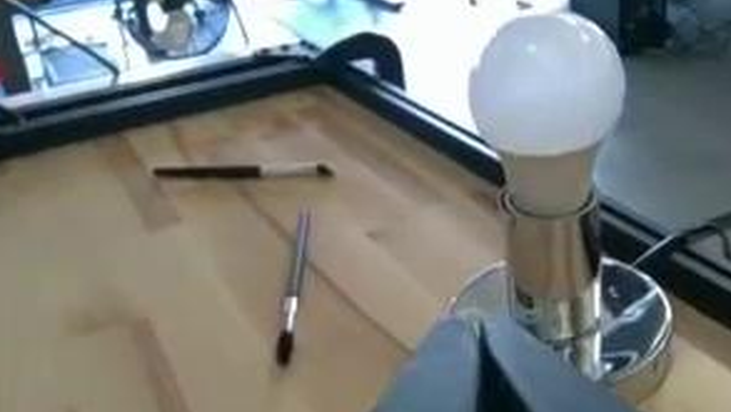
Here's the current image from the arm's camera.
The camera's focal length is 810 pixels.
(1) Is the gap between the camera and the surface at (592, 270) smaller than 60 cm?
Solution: yep
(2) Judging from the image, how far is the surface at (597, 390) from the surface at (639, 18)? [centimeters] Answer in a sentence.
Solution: The vector from the surface at (597, 390) to the surface at (639, 18) has a length of 359.3 cm.
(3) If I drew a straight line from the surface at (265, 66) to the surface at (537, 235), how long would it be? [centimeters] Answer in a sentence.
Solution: The straight-line distance between the surface at (265, 66) and the surface at (537, 235) is 50.1 cm.
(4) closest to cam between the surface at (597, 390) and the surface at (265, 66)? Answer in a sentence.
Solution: Of the surface at (597, 390) and the surface at (265, 66), nearest the camera position is the surface at (597, 390).
